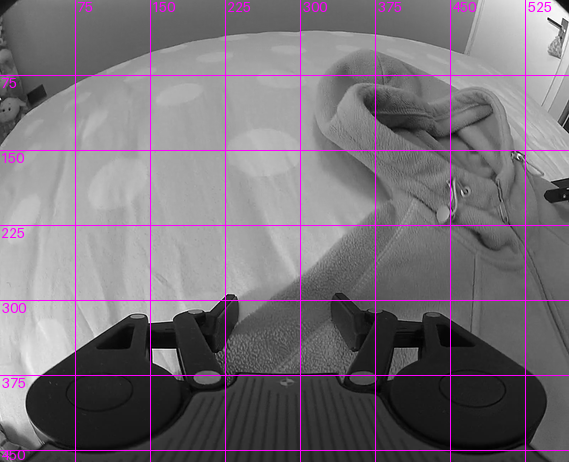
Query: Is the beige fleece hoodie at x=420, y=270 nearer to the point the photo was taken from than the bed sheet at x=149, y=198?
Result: yes
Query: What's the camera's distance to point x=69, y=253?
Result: roughly 16.9cm
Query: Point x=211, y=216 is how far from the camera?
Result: roughly 19.1cm
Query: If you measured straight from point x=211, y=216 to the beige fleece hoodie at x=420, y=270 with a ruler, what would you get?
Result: roughly 14.7cm
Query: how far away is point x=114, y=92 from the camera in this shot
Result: roughly 33.4cm
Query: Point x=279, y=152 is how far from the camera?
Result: roughly 23.2cm
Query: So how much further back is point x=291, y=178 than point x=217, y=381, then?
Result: roughly 15.3cm
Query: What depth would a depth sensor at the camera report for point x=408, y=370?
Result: roughly 6.2cm
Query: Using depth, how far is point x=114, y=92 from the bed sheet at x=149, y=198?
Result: roughly 31.9cm
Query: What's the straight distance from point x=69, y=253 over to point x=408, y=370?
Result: roughly 24.3cm
